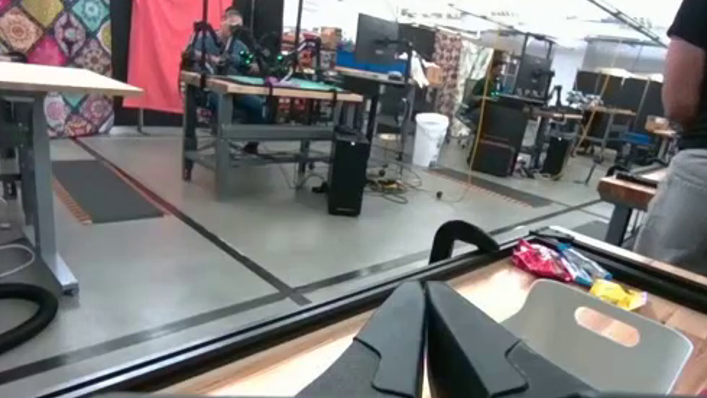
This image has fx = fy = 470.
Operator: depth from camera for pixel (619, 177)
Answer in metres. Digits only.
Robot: 1.724
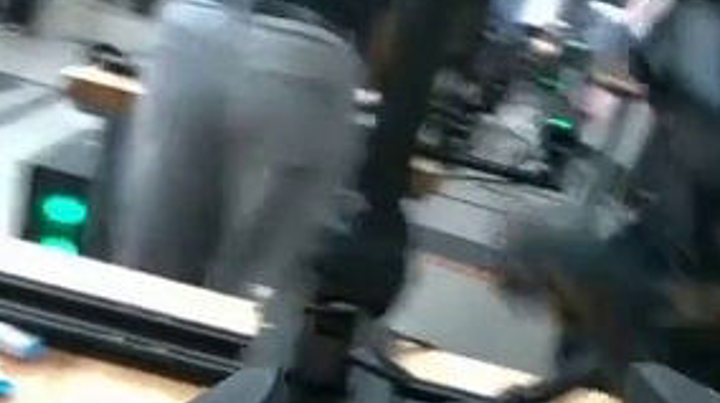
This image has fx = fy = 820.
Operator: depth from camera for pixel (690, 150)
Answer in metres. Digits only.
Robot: 0.293
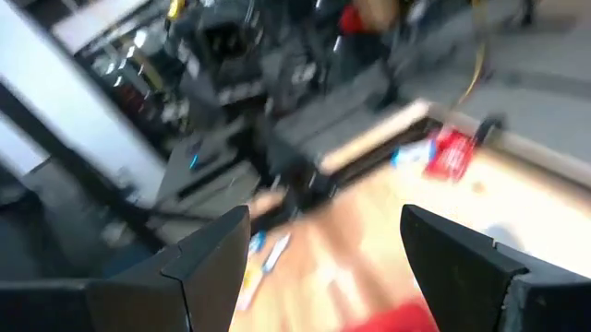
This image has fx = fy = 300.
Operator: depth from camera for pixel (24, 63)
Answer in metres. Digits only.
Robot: 2.657
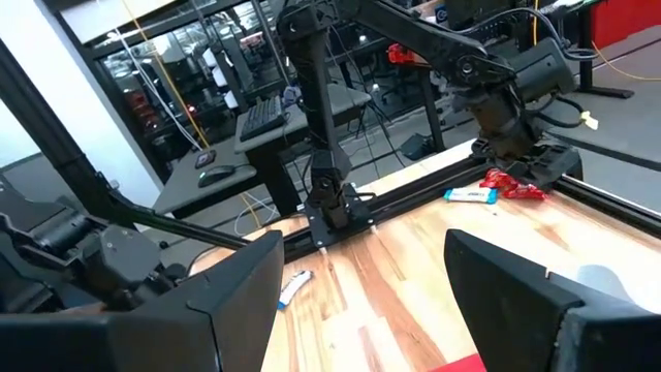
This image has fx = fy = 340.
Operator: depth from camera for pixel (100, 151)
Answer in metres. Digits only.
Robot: 2.939
